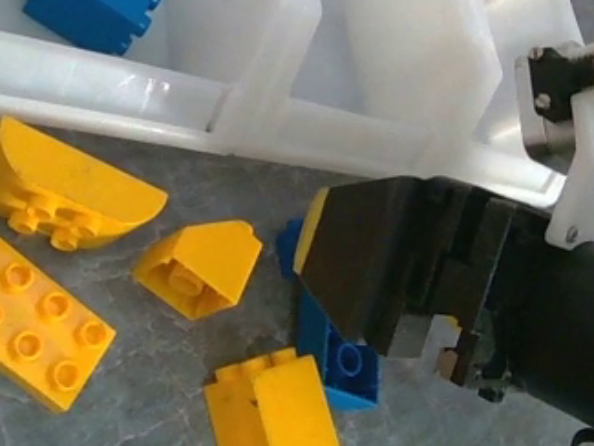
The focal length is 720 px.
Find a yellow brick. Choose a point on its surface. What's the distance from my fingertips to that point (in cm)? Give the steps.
Where the fingertips would meet: at (288, 403), depth ≈ 9.4 cm
Yellow brick: at (271, 419), depth ≈ 25.2 cm
Forward = object depth − fingertip depth = 25.2 − 9.4 = 15.8 cm
Right of the fingertips ≈ -0.4 cm
Down from the fingertips ≈ 6.5 cm
Straight-line distance = √(forward² + right² + down²) = √(15.8² + (-0.4)² + 6.5²) = 17.1 cm
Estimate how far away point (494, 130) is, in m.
0.465
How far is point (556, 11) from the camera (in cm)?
44.7
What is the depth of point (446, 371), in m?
0.226
